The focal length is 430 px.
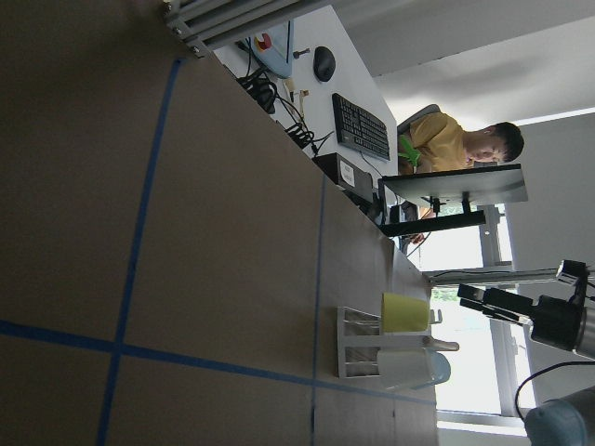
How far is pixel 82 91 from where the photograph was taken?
0.416 meters

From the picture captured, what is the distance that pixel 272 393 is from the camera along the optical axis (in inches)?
24.57

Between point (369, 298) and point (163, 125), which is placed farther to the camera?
point (369, 298)

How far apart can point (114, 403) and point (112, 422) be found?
0.016m

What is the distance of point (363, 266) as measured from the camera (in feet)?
3.261

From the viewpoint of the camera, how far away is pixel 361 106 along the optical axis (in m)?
1.444

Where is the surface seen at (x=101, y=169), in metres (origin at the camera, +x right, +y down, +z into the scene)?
(-0.193, -0.055, 0.426)

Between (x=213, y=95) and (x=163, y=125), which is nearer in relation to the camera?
(x=163, y=125)

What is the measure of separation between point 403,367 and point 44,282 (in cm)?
59.3

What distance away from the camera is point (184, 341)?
49.0 cm

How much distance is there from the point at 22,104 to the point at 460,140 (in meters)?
2.223

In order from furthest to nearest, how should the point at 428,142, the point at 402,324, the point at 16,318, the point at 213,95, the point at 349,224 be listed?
the point at 428,142, the point at 349,224, the point at 402,324, the point at 213,95, the point at 16,318

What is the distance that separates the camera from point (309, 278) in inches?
30.06

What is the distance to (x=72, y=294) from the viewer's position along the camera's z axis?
38.4 cm

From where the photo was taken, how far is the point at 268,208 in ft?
2.227

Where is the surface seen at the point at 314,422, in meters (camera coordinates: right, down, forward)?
(0.027, 0.323, 0.710)

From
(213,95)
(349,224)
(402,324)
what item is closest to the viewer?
(213,95)

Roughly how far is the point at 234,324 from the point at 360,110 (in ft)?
3.265

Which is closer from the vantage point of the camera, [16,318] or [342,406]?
[16,318]

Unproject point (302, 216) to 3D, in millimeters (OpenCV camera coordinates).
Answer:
(8, -17, 774)

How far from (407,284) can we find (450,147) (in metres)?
1.240

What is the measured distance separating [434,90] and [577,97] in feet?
2.615

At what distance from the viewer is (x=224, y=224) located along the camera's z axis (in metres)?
0.580
